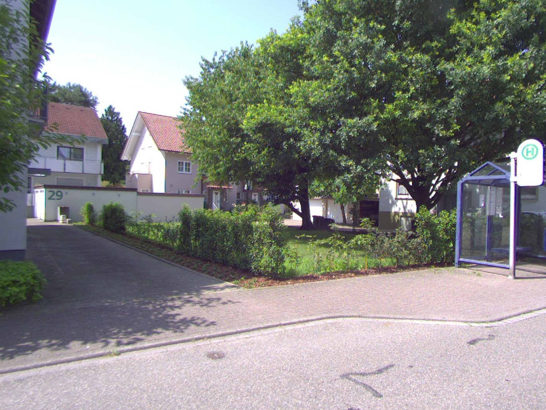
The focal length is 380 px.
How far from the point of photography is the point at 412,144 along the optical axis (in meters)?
11.7

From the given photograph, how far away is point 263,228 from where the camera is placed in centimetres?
766

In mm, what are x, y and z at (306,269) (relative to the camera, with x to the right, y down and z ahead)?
(729, 1360, 8335)

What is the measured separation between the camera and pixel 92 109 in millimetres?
39167

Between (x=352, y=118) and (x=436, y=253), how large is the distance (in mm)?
4213

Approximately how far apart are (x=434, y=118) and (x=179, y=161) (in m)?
31.4

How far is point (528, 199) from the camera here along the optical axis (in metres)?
20.0

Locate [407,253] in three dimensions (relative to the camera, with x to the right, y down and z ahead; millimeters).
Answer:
(3324, 1154, 9326)

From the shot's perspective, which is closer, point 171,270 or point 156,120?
point 171,270

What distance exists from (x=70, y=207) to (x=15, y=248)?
71.7ft

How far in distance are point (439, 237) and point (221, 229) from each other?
577 centimetres

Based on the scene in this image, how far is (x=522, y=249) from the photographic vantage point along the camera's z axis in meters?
10.9

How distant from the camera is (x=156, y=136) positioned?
3789cm

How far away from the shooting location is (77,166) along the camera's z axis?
33322mm

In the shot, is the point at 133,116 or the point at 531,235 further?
the point at 133,116

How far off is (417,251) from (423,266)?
0.75 meters

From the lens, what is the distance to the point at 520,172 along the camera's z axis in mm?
8023

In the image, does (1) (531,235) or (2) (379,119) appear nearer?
(2) (379,119)

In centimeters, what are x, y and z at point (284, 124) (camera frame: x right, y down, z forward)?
(46, -298, 1476)

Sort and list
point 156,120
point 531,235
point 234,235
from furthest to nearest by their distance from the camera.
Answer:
1. point 156,120
2. point 531,235
3. point 234,235

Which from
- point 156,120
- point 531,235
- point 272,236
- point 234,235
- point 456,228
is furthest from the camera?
point 156,120

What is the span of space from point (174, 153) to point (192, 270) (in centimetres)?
3190

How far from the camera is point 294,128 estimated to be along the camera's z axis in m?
13.8
